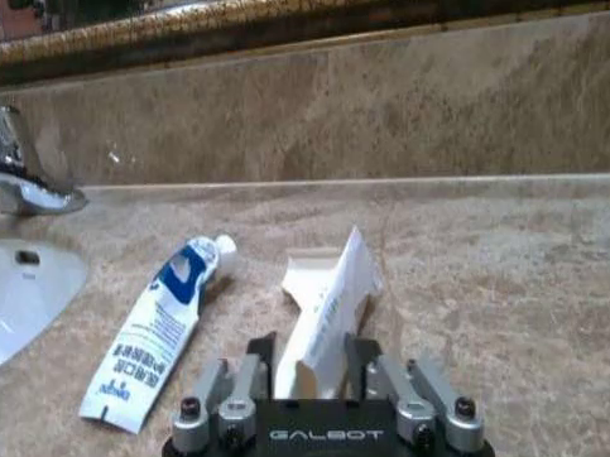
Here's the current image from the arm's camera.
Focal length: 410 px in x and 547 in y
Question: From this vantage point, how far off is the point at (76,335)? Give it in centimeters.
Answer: 32.2

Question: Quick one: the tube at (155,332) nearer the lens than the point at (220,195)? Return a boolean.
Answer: True

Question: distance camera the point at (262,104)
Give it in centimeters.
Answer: 51.4

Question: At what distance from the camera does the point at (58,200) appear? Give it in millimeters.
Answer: 552

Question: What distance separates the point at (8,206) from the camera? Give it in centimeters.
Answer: 56.7

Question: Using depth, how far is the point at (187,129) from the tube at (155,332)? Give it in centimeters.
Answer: 32.2

